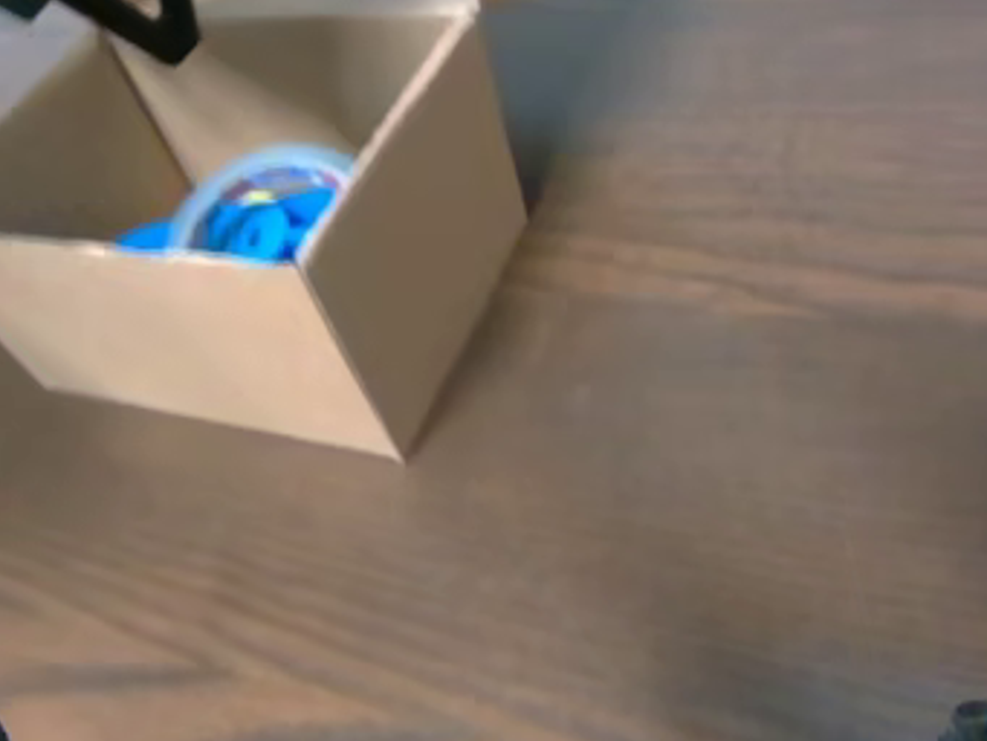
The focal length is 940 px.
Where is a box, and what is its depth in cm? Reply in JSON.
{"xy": [305, 351], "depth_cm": 30.9}
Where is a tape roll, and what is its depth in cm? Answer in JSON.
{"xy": [259, 206], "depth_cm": 37.7}
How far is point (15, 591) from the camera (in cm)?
35.8
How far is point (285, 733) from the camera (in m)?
0.294
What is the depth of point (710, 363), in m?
0.339
